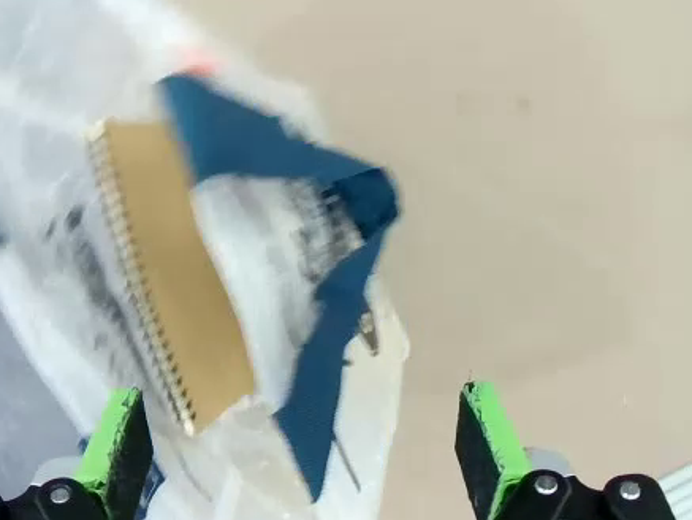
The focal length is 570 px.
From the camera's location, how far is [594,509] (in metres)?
0.095

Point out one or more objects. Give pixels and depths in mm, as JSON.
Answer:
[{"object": "brown spiral notebook", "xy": [168, 267], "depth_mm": 369}]

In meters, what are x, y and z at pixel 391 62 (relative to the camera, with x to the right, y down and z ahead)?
(0.040, -0.165, 0.463)

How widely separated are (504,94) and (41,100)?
0.360 m

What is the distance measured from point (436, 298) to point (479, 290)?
38mm

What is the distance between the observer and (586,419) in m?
0.499

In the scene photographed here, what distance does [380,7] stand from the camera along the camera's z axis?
1.498ft

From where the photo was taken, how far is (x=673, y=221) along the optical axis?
47.5 cm

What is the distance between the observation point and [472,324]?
0.489 metres

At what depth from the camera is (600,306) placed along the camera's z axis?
1.594 ft

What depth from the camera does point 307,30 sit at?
461mm

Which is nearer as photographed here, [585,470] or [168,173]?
[168,173]

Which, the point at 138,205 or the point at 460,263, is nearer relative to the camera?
the point at 138,205

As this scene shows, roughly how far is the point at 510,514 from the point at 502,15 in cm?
45.7

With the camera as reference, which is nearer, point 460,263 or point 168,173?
point 168,173

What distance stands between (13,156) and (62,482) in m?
0.234

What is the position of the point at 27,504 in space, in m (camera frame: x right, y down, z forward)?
(-0.058, 0.046, 0.088)

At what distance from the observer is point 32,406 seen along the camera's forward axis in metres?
1.335
